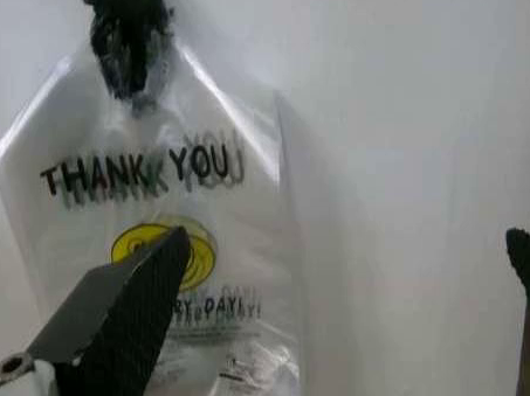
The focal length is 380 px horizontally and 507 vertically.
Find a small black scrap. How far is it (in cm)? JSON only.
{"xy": [129, 34], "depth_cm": 41.2}
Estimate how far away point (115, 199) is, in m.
0.464
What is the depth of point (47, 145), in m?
0.430
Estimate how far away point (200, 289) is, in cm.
48.1
